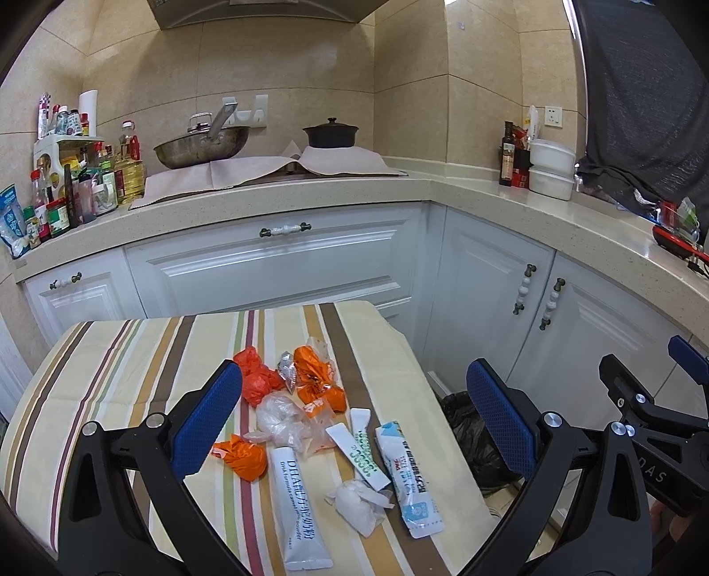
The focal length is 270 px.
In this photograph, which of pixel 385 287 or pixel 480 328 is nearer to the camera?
pixel 480 328

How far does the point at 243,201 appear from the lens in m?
0.520

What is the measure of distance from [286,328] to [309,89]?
102.4cm

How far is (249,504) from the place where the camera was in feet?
0.642

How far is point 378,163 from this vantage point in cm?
77.6

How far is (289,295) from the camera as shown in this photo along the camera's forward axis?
2.264 ft

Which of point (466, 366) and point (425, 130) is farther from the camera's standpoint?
point (425, 130)

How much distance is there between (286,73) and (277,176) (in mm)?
667

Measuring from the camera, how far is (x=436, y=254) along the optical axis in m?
0.787

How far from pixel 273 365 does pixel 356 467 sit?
0.683 ft

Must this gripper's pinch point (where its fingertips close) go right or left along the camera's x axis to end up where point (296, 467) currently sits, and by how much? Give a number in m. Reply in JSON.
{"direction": "left", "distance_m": 0.058}

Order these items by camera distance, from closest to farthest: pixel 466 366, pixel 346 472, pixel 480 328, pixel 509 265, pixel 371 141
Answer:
pixel 346 472, pixel 509 265, pixel 480 328, pixel 466 366, pixel 371 141

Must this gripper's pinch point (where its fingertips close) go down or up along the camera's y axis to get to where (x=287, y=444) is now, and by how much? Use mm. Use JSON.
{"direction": "down", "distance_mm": 123}

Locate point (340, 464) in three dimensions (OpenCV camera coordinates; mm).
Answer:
(-16, 192, 251)

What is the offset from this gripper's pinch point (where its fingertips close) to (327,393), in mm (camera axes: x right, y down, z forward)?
(-32, 88, 167)

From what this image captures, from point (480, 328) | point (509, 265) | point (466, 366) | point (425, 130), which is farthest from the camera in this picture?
point (425, 130)

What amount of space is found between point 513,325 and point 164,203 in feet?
2.716

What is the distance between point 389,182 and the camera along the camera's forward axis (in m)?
0.644

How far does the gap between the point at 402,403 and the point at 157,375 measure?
37.9 cm

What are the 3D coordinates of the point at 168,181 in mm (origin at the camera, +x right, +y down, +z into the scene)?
(-495, -278, 560)

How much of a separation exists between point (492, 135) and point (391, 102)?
437mm

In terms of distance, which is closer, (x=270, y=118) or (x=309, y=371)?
(x=309, y=371)

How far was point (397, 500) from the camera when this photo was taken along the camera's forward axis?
210 mm

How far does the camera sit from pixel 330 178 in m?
0.600

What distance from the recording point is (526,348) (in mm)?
535

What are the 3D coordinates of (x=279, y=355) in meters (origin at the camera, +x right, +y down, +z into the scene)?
(-0.119, 0.107, 0.405)

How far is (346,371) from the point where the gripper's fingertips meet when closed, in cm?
26.6
